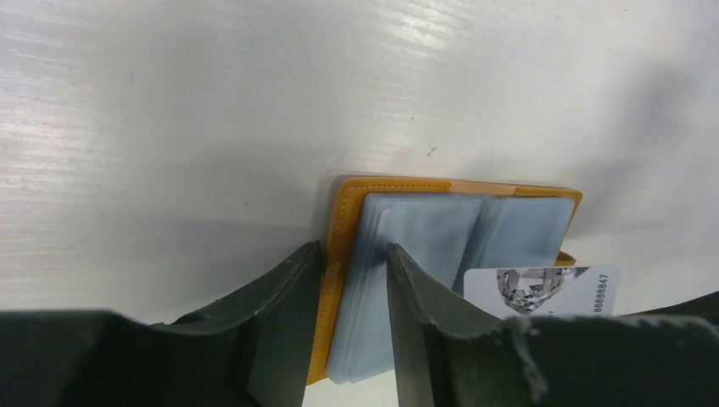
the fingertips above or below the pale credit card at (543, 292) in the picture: above
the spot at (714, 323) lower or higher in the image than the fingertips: lower
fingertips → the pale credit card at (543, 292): 0.07 meters
